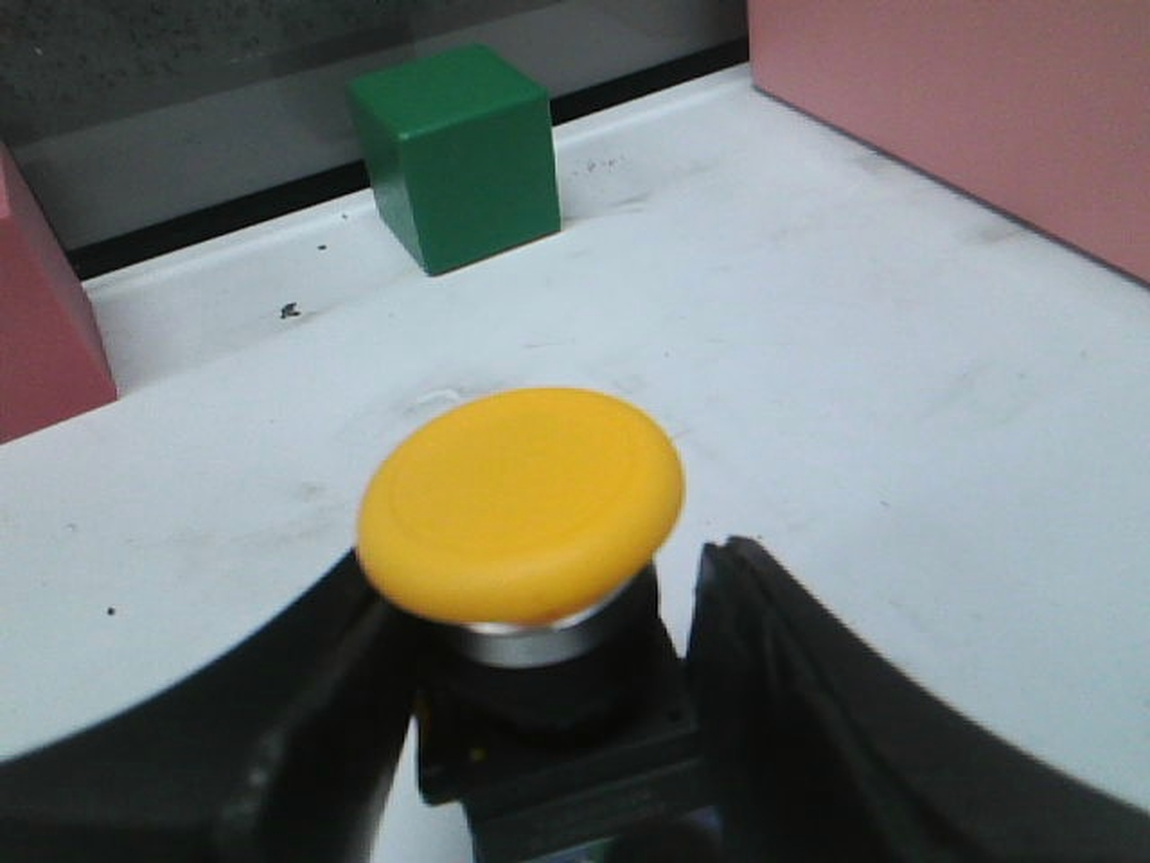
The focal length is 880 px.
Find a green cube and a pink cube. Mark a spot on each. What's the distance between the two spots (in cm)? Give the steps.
Green cube: pixel (453, 126), depth ≈ 25.5 cm
Pink cube: pixel (54, 364), depth ≈ 23.2 cm
Difference across the image ≈ 12.2 cm
Depth difference = 25.5 − 23.2 = 2.3 cm
Distance = √(difference across the image² + depth difference²) = √(12.2² + 2.3²) = 12.4 cm
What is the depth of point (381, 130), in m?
0.261
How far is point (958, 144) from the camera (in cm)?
27.9
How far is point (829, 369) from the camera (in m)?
0.236
